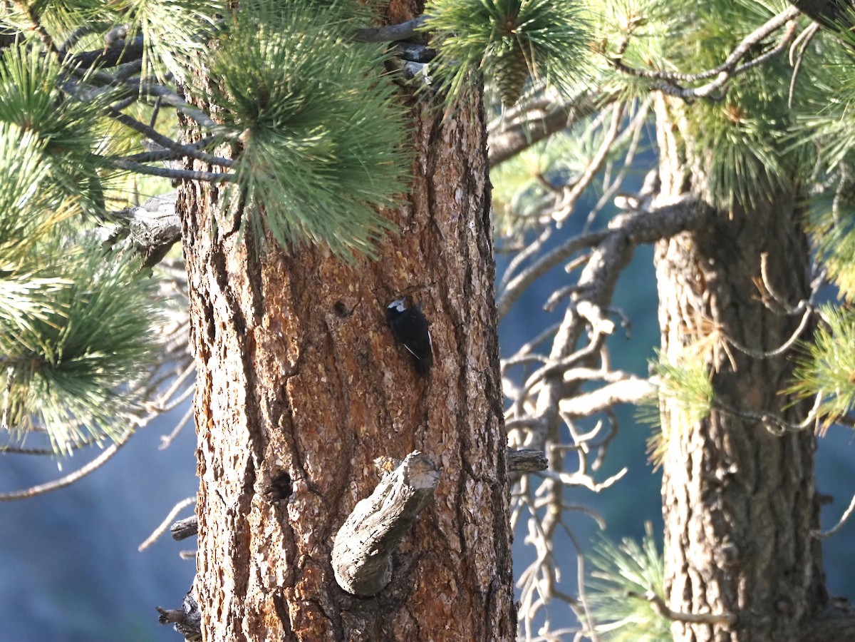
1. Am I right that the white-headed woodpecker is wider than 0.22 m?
No.
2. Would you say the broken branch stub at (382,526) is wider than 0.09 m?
Yes.
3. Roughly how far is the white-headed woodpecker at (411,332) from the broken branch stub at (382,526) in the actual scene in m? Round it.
Approximately 0.6 m.
